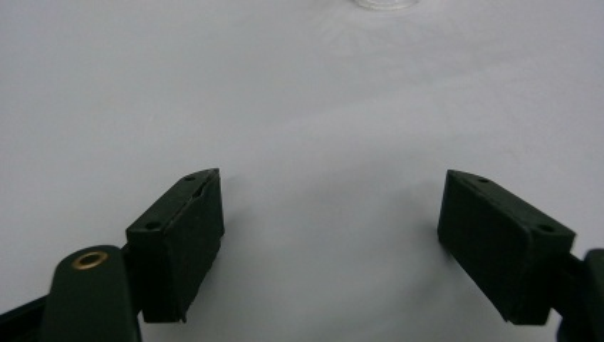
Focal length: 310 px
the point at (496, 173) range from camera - 12.6 cm
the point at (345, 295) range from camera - 10.6 cm
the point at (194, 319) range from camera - 10.4 cm
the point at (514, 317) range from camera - 6.8 cm
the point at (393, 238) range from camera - 11.5 cm
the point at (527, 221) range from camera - 6.7 cm
